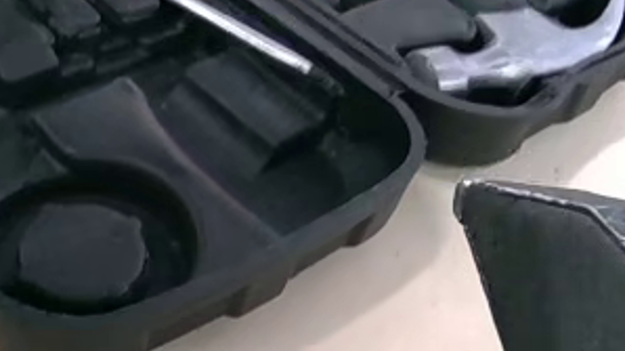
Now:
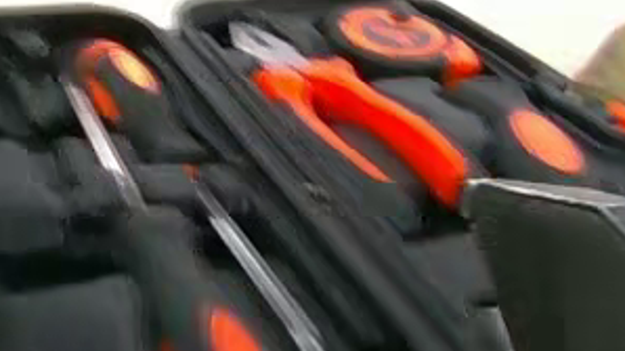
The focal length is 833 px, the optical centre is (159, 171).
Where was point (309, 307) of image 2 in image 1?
[275, 78]
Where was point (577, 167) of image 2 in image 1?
out of view
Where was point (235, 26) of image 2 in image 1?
out of view
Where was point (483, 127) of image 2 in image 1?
out of view
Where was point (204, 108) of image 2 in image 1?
out of view
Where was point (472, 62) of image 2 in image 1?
out of view
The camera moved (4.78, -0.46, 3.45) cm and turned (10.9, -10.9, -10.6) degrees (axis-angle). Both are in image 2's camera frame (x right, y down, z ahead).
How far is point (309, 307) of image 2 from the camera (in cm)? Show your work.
Same point in image 1: (275, 78)
Lens distortion: small
Corrected for the turn = (275, 78) rotated by (-10.9, 10.9, 10.6) degrees = (444, 275)
Disparity in x = 444 - 309 = 135 px
Pixels from centre = 444 - 159 = 285 px
Depth = (focal length * move right - pixels from centre * move ahead) / disparity = (833 * 4.78 - 285 * 3.45) / 135 = (3981.74 - 983.25) / 135 = 2998.49 / 135 = 22.2 cm
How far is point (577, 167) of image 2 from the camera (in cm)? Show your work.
Same point in image 1: out of view, so can't triangulate
Estimated depth ~ 27.7 cm
